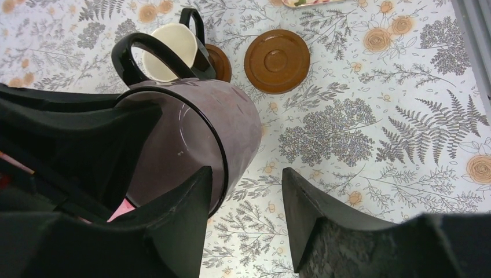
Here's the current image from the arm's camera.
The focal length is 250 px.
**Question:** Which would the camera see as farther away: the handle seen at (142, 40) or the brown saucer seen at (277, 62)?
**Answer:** The brown saucer

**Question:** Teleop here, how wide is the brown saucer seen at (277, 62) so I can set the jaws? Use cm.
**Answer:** Around 10.8 centimetres

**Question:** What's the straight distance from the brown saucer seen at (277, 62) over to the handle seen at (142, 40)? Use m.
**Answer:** Around 0.294 metres

